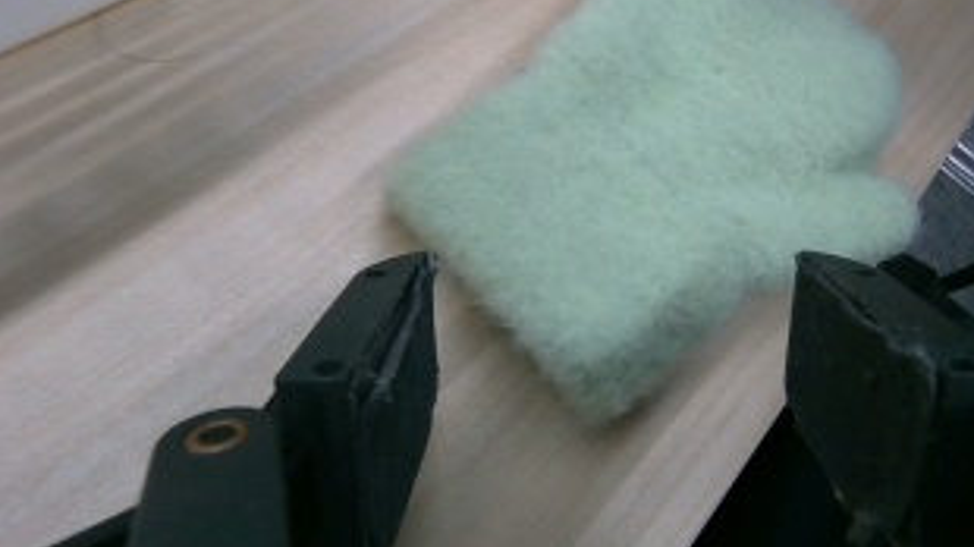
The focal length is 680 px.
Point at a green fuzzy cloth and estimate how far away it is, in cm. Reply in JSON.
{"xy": [620, 196], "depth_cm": 13.6}
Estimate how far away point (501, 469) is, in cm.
11.4
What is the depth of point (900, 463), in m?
0.072
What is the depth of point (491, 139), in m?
0.136
